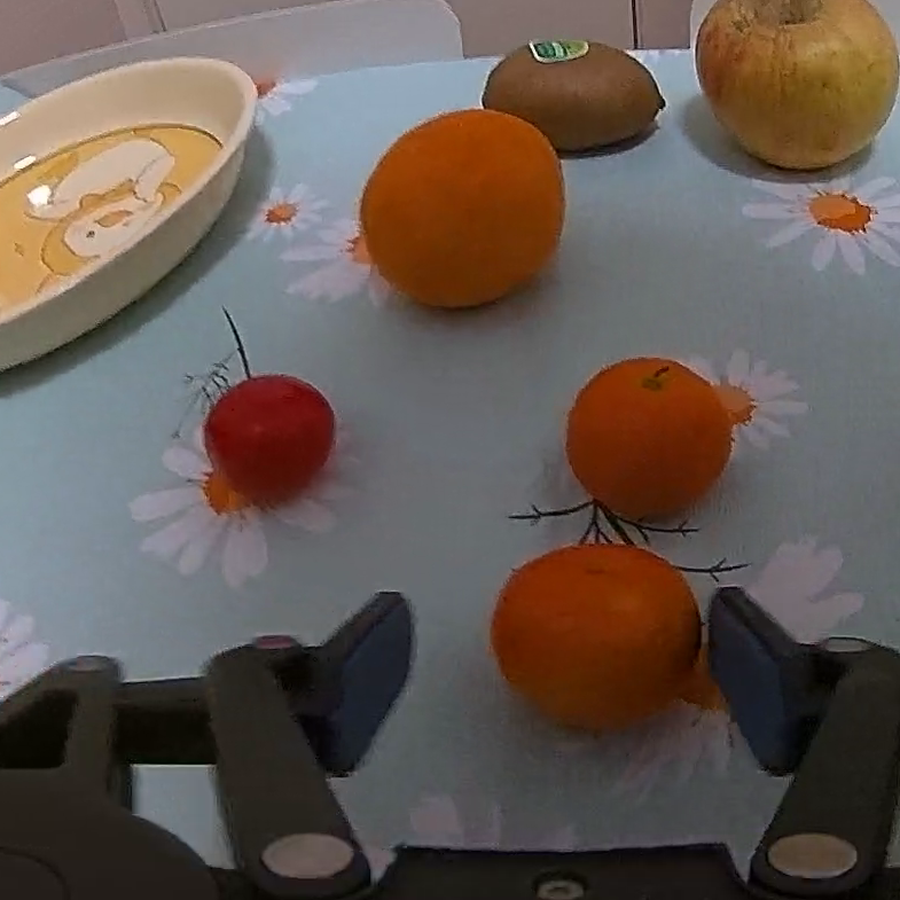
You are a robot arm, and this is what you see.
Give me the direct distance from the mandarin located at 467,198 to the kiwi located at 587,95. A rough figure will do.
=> 9 centimeters.
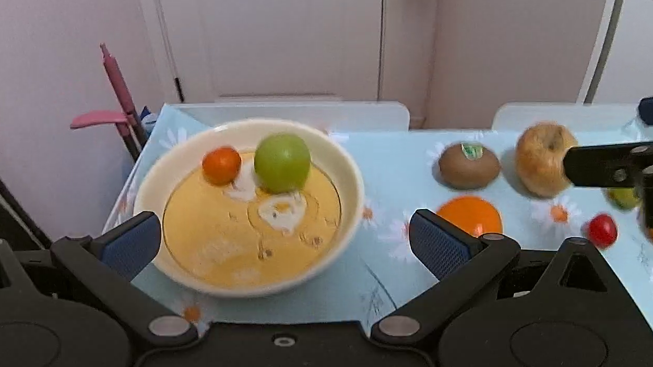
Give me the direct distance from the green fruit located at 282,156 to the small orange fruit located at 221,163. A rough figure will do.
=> 6 centimeters.
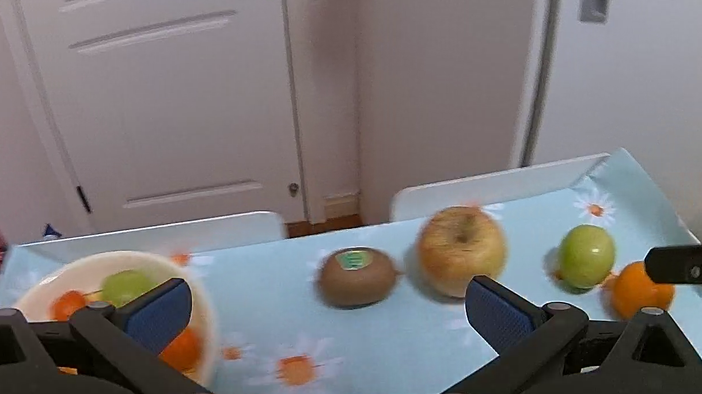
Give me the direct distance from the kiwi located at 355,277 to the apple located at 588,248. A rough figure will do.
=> 20 centimeters.
